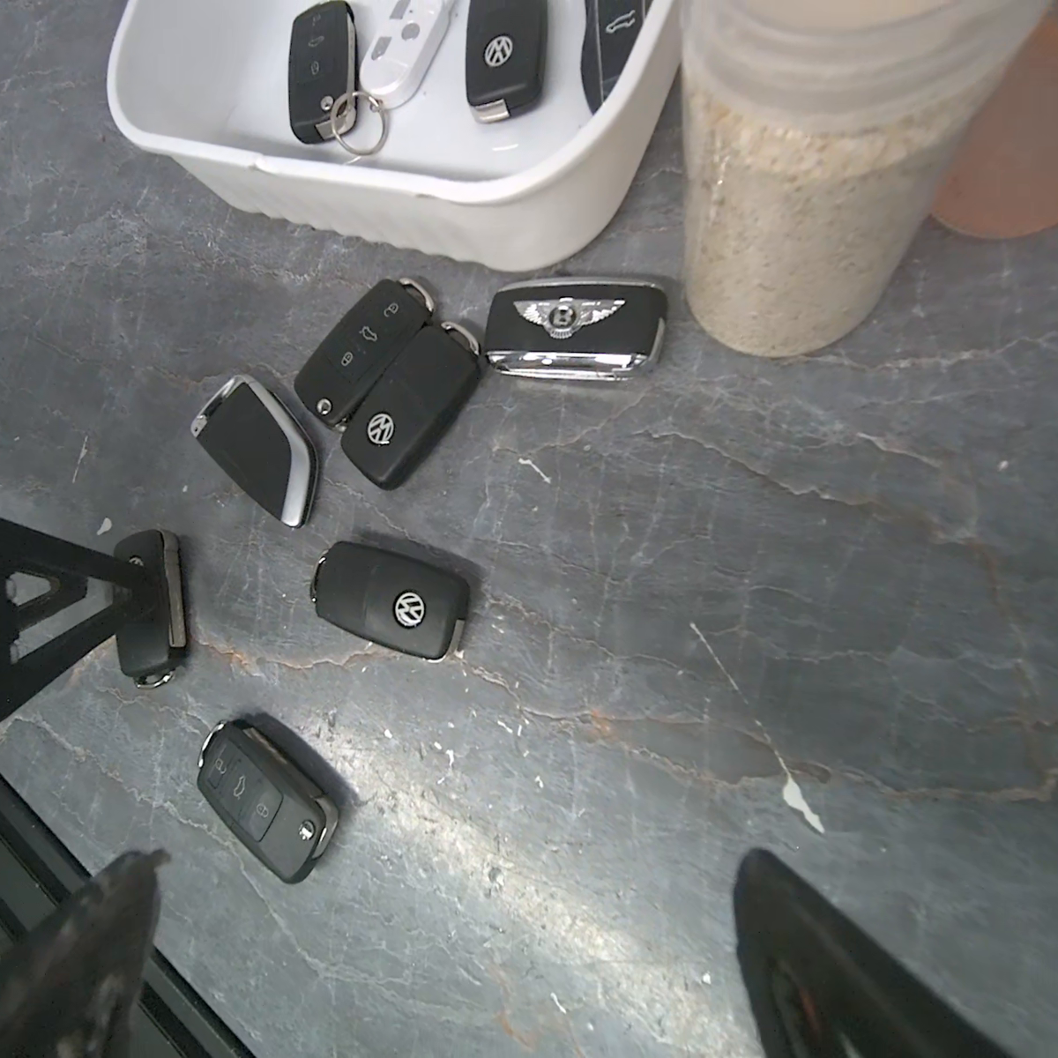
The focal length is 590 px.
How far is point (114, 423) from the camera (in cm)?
32.8
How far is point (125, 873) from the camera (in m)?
0.087
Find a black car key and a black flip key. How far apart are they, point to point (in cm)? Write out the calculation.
Black car key: at (385, 597), depth ~ 23.0 cm
Black flip key: at (520, 63), depth ~ 24.5 cm
Gap in the image plane ~ 21.1 cm
Depth gap = 24.5 - 23.0 = 1.5 cm
Distance = sqrt(gap in the image plane**2 + depth gap**2) = sqrt(21.1**2 + 1.5**2) = 21.2 cm
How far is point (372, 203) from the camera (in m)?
0.221
